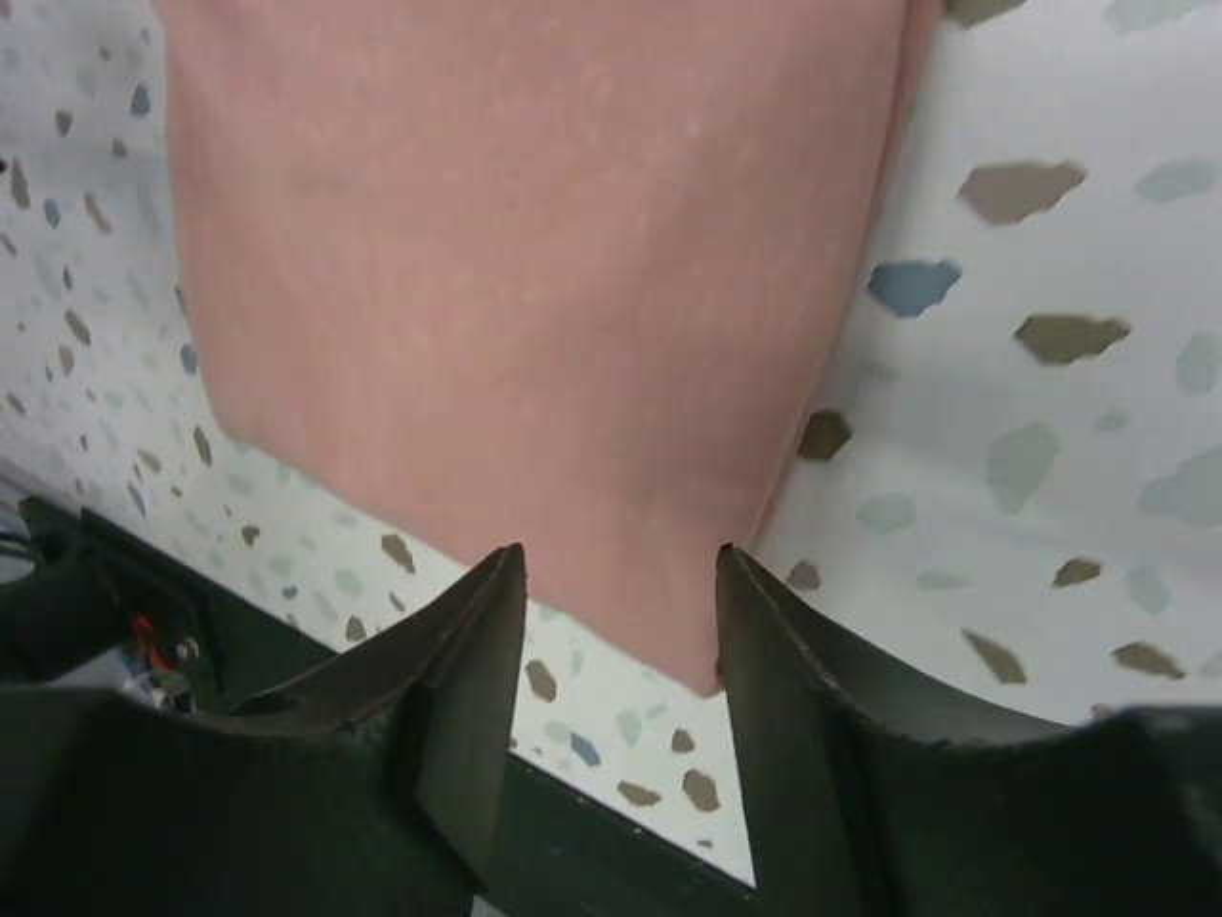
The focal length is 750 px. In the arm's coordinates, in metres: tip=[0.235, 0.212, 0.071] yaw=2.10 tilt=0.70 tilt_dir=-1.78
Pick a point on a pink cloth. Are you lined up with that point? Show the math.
Pink cloth: at (520, 256)
Going straight down, the gripper lands at: (727, 472)
Gap right in the picture ≈ -0.055 m
Gap up in the picture ≈ 0.049 m
Picture right, in the arm's axes = (cos(yaw), sin(yaw)) = (cos(2.10), sin(2.10)) = (-0.505, 0.863)
Picture up, in the arm's axes = (-sin(yaw), cos(yaw)) = (-0.863, -0.505)
Move = gap right × picture right + gap up × picture up = -0.055 × (-0.505, 0.863) + 0.049 × (-0.863, -0.505) = (-0.015, -0.072) m
Target = tip + move = (0.235, 0.212) + (-0.015, -0.072) = (0.220, 0.140) m
Length of the move = √((-0.015)² + (-0.072)²) = 0.074 m
Lined up (within 0.02 m)? 0.074 ≥ 0.02, so no
